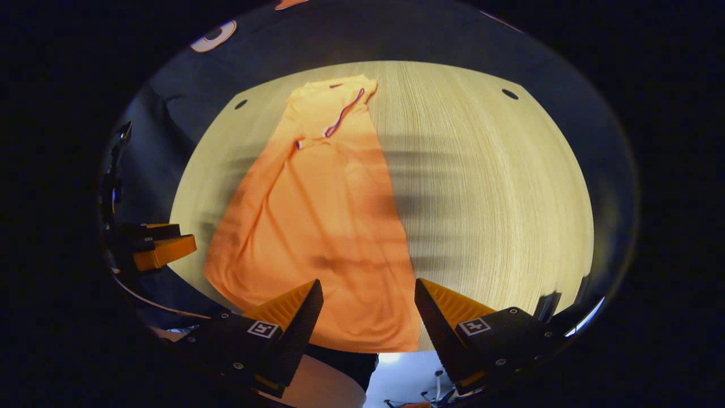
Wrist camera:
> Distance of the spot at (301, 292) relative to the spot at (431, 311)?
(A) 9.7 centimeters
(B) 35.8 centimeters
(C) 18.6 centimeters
A
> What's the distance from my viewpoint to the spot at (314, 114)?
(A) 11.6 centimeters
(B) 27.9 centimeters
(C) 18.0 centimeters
B
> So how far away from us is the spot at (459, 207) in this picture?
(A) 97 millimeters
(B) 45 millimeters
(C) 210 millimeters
C
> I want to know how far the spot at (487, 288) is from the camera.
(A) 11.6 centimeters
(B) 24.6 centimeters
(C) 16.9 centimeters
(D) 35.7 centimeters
C
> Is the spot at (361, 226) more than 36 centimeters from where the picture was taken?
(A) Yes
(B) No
B
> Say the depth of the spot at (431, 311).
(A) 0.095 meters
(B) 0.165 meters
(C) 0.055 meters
A
